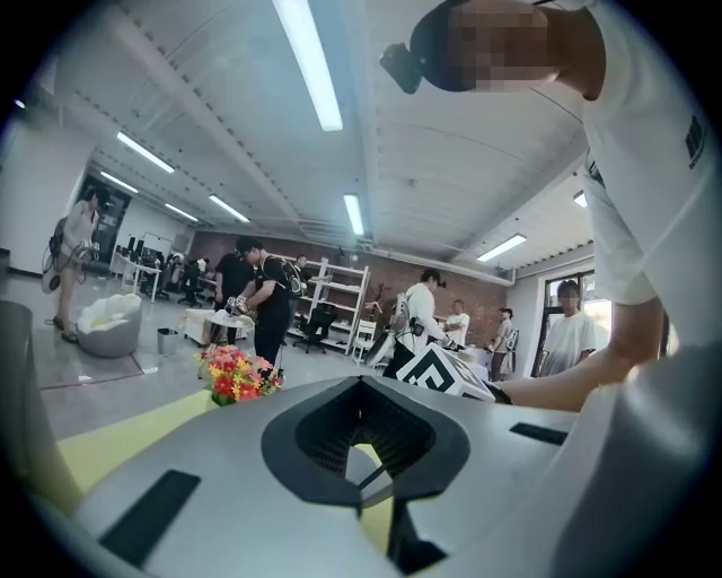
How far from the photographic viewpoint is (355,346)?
3.682 meters

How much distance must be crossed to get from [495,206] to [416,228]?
1608 mm

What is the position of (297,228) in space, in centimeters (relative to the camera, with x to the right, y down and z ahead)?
(-169.2, -173.6, 434.1)

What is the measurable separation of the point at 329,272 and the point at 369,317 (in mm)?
1582

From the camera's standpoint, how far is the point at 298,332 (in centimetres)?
375.3

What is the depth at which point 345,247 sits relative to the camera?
4418 millimetres

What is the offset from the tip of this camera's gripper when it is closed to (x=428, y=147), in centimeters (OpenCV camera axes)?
(75.7, -166.8, 137.5)

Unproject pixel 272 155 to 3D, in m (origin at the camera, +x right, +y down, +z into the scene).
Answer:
(-1.307, -2.065, 1.994)

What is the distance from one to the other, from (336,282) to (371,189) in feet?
8.853

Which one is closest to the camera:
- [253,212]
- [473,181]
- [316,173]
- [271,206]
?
[473,181]

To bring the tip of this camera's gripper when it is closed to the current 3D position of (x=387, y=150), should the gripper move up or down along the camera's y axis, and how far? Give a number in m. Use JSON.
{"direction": "up", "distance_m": 1.751}

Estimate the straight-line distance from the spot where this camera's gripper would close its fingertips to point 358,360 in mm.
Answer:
3617

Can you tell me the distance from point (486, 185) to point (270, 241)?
206.43 inches

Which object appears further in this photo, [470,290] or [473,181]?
[470,290]

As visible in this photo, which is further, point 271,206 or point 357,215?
point 271,206

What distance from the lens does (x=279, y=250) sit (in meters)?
4.565

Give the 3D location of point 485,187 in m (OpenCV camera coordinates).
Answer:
(1.666, -1.378, 1.739)

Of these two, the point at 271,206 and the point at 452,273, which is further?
the point at 452,273

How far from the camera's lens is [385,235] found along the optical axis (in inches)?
157.69

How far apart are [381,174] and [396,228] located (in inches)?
61.53

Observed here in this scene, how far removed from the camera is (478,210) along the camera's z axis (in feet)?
7.262

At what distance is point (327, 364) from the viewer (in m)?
2.956

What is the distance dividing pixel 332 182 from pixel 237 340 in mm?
3220

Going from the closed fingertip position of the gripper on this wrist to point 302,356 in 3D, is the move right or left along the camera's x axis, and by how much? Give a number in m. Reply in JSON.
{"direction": "left", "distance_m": 1.052}

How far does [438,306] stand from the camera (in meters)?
4.120

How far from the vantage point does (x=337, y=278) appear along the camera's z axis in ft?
14.762

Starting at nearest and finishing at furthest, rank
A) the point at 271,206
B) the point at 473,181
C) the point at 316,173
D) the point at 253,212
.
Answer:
the point at 473,181 < the point at 316,173 < the point at 271,206 < the point at 253,212
